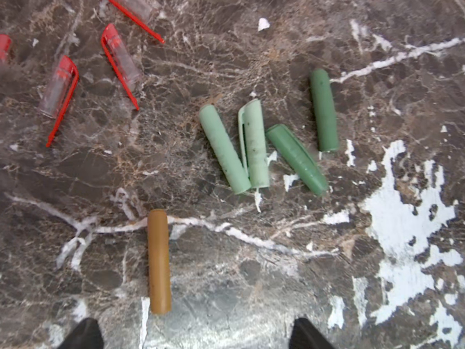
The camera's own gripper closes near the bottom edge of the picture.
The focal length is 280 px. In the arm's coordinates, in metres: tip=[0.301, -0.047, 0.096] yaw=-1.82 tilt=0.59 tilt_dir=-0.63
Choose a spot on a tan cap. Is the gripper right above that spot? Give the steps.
Tan cap: pixel (159, 261)
Going straight down, the gripper lands at: (160, 276)
Error right in the picture ≈ -0.001 m
Error up in the picture ≈ 0.008 m
Picture right, in the arm's axes = (cos(yaw), sin(yaw)) = (cos(-1.82), sin(-1.82)) = (-0.247, -0.969)
Picture up, in the arm's axes = (-sin(yaw), cos(yaw)) = (0.969, -0.247)
Move = error right × picture right + error up × picture up = -0.001 × (-0.247, -0.969) + 0.008 × (0.969, -0.247) = (0.008, -0.001) m
Target = tip + move = (0.301, -0.047) + (0.008, -0.001) = (0.309, -0.048) m
Distance to move = √(0.008² + (-0.001)²) = 0.008 m
Lined up (within 0.02 m)? 0.008 < 0.02, so yes
